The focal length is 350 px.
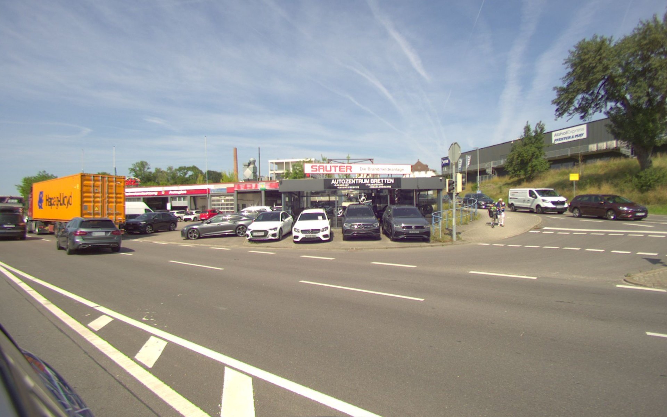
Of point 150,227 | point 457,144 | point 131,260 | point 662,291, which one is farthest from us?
point 150,227

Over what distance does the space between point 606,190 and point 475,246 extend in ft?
79.7

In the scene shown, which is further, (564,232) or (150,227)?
(150,227)

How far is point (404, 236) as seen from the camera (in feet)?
52.8

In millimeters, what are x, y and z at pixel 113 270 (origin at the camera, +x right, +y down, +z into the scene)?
(-6053, 1744, 9781)

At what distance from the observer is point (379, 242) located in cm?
1710

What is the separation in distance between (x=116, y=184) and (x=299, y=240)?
12729 millimetres

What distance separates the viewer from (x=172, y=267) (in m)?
10.5

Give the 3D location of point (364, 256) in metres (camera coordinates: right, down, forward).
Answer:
(1.36, 1.80, 13.14)

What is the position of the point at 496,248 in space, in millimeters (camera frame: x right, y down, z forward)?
(6683, 1610, 13753)

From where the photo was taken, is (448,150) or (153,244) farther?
(153,244)

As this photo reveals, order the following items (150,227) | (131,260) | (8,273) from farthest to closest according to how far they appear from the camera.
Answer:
(150,227)
(131,260)
(8,273)

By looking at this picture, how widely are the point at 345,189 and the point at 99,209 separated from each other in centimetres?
1473

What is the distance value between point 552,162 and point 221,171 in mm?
63179

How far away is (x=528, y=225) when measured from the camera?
19054mm

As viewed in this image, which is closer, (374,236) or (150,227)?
(374,236)

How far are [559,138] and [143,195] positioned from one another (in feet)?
225

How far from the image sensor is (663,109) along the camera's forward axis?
94.4 feet

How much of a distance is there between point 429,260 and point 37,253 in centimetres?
1593

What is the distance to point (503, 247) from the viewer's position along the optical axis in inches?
555

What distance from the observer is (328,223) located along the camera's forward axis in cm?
1747

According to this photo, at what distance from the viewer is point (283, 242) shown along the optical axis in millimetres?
17937

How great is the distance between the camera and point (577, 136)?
178ft
